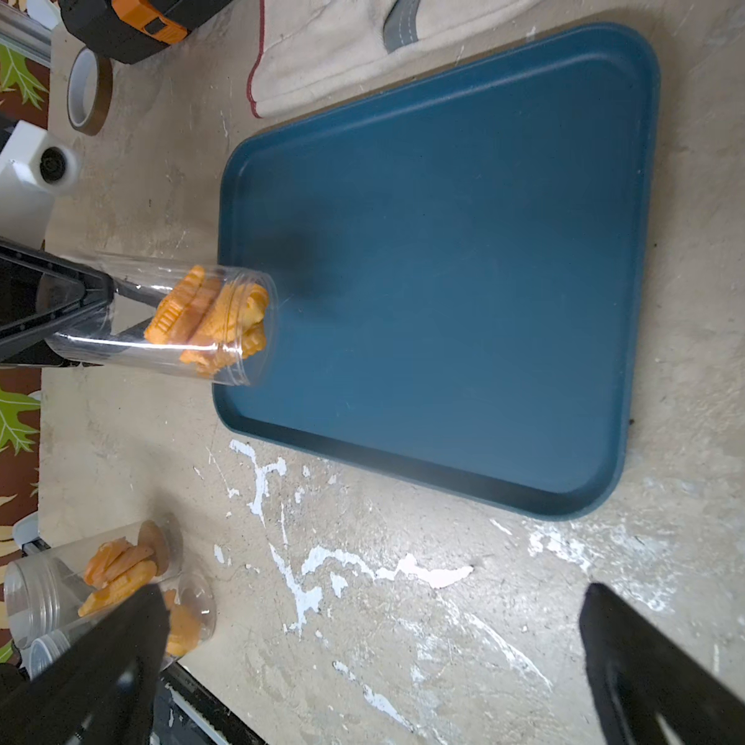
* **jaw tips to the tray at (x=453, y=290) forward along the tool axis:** 17.5 centimeters
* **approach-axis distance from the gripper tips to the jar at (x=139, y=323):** 15.2 centimeters
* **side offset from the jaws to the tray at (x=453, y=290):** right: 4.6 centimeters
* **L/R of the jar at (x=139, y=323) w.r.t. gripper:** left
